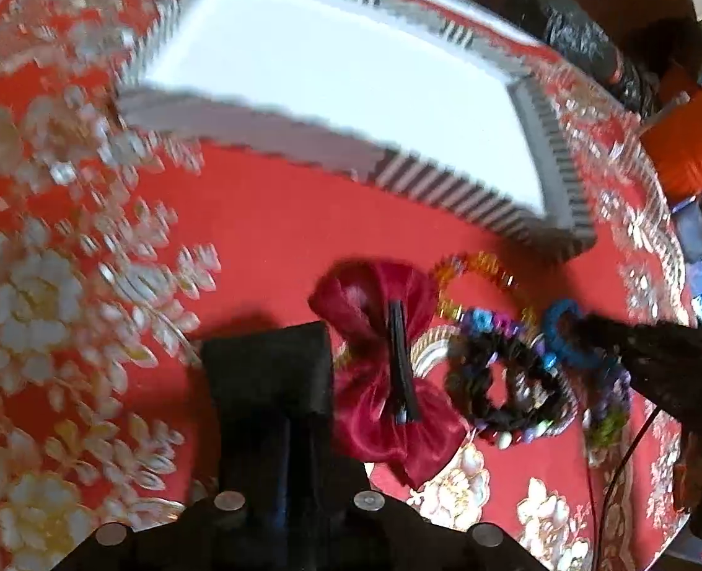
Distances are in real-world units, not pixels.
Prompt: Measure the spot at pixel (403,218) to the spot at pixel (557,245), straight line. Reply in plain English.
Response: Roughly 13.0 centimetres in a straight line.

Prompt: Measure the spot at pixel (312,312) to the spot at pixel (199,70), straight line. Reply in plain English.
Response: Roughly 17.7 centimetres in a straight line.

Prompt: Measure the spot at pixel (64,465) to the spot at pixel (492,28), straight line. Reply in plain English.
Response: Roughly 68.4 centimetres in a straight line.

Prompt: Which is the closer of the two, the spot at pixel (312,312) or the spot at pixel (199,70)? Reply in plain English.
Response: It's the spot at pixel (312,312).

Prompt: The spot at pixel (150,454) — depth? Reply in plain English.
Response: Estimated at 12.8 centimetres.

